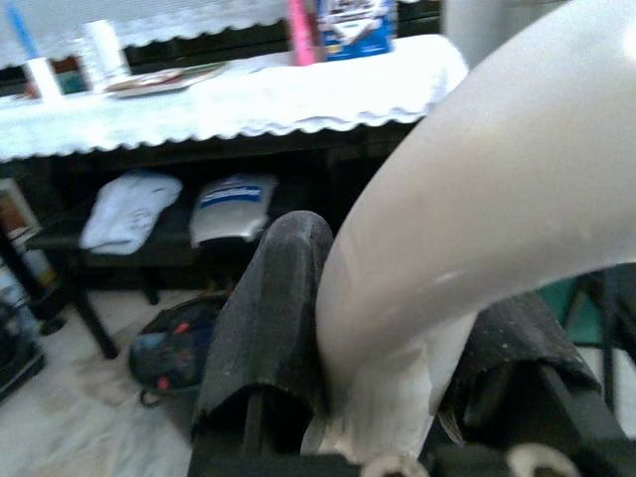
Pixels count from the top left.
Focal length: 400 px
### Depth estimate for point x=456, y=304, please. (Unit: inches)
About 2.7 in.

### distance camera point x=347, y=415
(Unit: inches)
The depth is 2.7 in.

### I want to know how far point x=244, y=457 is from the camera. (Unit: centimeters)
6.1 cm.

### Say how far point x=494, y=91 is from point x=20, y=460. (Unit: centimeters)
Around 130.1 cm.

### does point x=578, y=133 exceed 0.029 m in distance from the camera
yes

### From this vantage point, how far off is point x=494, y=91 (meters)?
Around 0.069 m.

